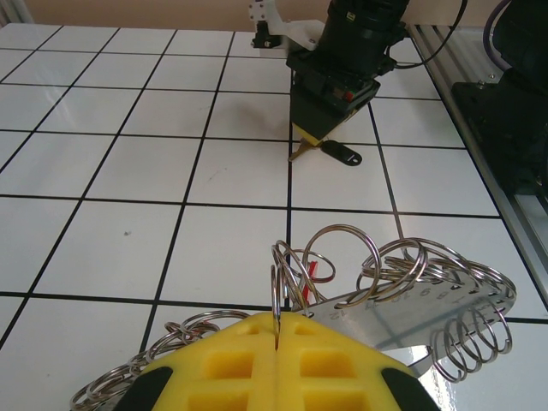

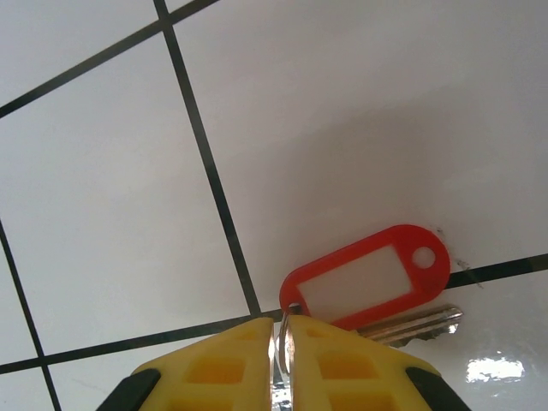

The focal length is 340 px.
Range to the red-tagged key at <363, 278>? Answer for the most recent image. 3.9 in
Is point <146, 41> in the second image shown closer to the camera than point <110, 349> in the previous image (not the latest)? yes
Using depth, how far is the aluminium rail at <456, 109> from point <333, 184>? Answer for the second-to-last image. 8.6 in
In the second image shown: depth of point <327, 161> 3.9 in
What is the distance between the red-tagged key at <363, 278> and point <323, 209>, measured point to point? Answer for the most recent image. 0.9 in
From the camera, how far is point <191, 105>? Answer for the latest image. 4.3 in
